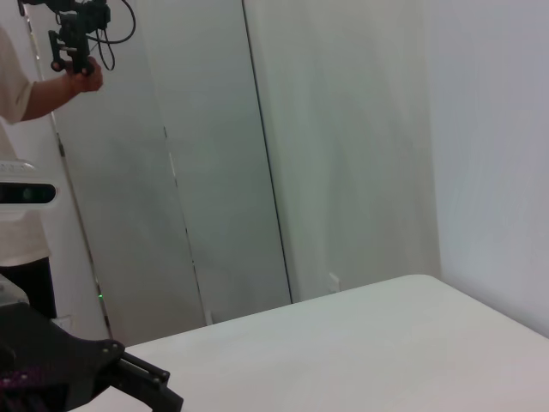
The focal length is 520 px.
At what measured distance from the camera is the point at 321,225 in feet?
4.848

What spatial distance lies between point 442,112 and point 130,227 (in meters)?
1.617

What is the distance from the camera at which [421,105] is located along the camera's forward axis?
33.91 inches

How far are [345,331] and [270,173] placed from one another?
1.337m

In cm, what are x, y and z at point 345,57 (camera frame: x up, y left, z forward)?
(31.2, -13.6, 108.9)

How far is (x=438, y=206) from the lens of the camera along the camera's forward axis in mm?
755

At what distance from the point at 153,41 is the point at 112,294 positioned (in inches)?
40.74

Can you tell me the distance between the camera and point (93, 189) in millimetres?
2023

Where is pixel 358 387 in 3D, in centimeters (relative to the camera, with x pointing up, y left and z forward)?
(-18.4, -8.0, 53.3)

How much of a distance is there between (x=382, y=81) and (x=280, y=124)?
0.716 meters

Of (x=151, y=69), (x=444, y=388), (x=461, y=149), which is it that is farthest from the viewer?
(x=151, y=69)

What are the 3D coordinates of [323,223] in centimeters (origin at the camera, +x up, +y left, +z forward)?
(-4.6, -12.2, 145.0)

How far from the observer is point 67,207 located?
6.635 feet

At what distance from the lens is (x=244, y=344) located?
2.133 feet

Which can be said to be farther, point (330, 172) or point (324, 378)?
point (330, 172)

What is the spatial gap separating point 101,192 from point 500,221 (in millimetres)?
1696

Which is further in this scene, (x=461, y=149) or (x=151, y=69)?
(x=151, y=69)

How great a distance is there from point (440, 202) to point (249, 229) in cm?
136.5

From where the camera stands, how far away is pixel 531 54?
524mm

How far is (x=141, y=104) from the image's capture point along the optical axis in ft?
6.240

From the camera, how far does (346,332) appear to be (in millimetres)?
649

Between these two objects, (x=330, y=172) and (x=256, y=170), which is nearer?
(x=330, y=172)

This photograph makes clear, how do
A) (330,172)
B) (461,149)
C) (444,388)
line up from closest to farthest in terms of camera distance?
(444,388)
(461,149)
(330,172)
